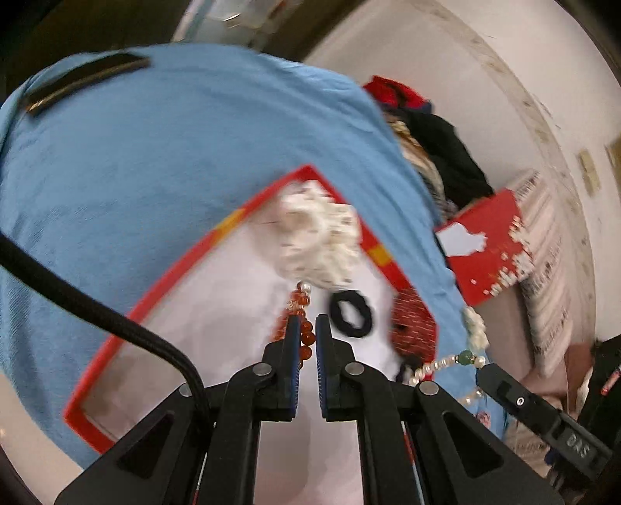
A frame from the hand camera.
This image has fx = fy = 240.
estimated depth of the red-rimmed tray located at x=177, y=268: 11.2 centimeters
the point at x=342, y=464 camera range: 14.1 centimeters
pixel of the blue cloth: x=155, y=136
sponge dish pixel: not visible
